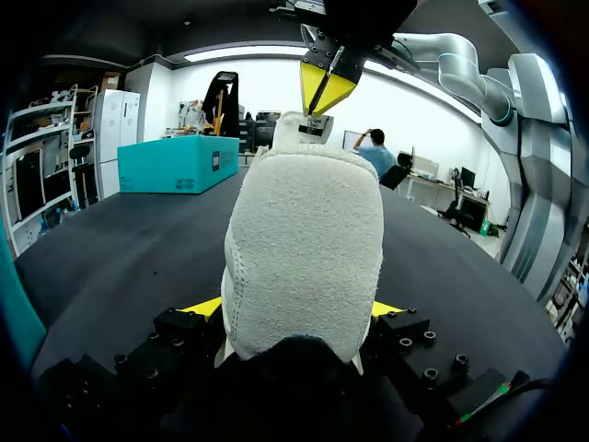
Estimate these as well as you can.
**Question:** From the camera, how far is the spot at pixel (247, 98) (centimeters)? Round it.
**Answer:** 263 cm.

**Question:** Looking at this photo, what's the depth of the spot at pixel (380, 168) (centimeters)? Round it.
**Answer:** 207 cm.

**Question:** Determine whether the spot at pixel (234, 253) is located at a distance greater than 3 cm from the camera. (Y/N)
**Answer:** Y.

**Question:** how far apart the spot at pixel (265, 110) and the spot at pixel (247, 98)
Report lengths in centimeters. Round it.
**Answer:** 43 cm.

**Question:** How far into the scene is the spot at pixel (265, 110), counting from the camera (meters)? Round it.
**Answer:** 2.63 m.

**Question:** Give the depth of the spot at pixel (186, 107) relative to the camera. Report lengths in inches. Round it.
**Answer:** 103 in.

